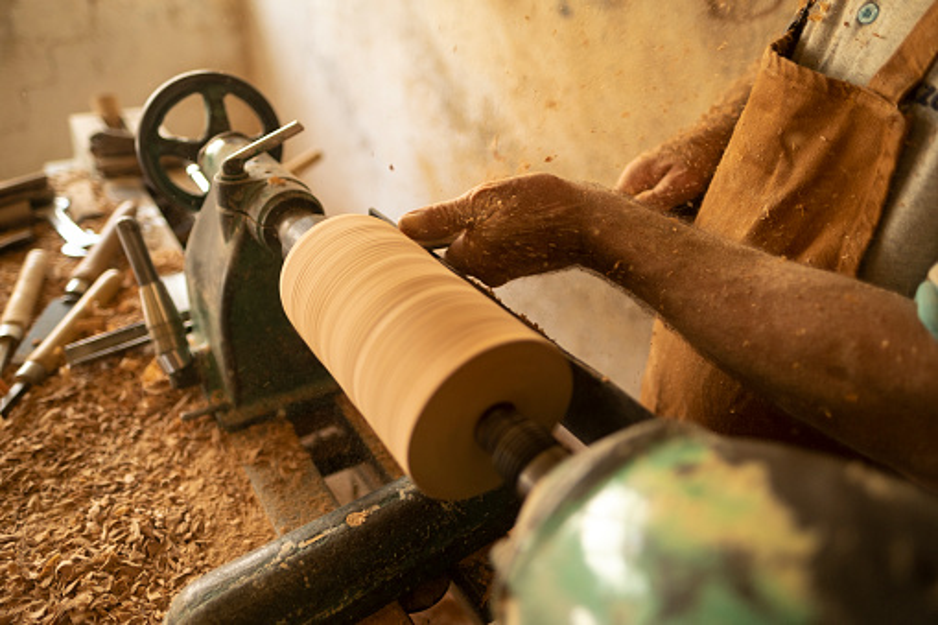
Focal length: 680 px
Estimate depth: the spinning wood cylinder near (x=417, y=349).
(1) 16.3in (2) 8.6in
1
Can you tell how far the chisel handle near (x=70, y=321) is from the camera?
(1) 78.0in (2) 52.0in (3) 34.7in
3
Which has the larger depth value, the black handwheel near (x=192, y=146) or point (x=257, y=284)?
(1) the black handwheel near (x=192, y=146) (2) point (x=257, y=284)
1
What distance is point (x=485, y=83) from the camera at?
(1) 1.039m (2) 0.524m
1
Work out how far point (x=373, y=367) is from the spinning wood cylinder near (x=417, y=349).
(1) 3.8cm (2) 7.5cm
1
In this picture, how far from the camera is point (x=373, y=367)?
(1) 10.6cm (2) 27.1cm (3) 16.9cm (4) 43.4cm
4
